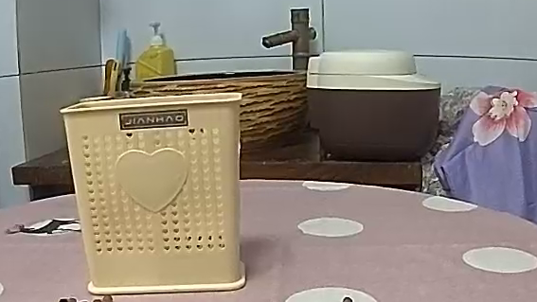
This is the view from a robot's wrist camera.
[request] Between saying the utensil holder at <155, 167> is on the photo's right and saying it is on the photo's left, which is accurate, the second or the first?
[reply] The second.
[request] In a left-to-right scan of the image, is the utensil holder at <155, 167> met before or after the midpoint?
[reply] Before.
